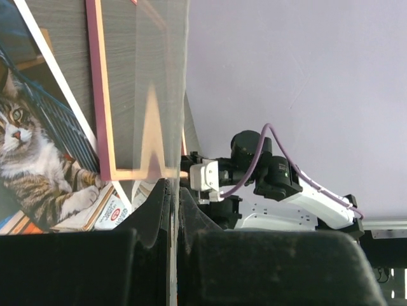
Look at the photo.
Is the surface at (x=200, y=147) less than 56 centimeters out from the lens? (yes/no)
no
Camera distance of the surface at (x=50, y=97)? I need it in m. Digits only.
0.367
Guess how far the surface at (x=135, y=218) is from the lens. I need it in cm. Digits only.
9.0
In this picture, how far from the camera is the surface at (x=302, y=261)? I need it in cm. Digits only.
3.3
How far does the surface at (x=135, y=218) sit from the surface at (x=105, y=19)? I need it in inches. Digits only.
21.4
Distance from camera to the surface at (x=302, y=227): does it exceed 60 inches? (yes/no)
no
